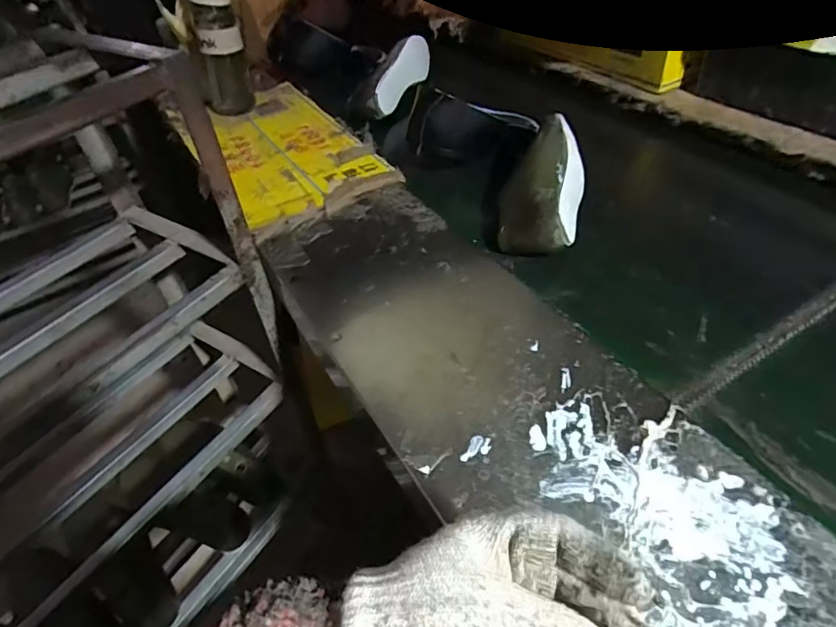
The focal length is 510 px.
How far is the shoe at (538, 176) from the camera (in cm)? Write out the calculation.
Edge pixels: (556, 112), (530, 254)
Actual size parallel to the image plane ≈ 18.3 cm
Apparent size = sqrt((556 - 530)^2 + (254 - 112)^2) = 144 px
Distance = focal length * actual size / apparent size = 510 * 18.3 / 144 = 64.8 cm
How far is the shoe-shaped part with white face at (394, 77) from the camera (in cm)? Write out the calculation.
Edge pixels: (366, 105), (428, 45)
Actual size parallel to the image plane ≈ 16.0 cm
Apparent size = sqrt((428 - 366)^2 + (105 - 45)^2) = 86 px
Distance = focal length * actual size / apparent size = 510 * 16.0 / 86 = 94.9 cm
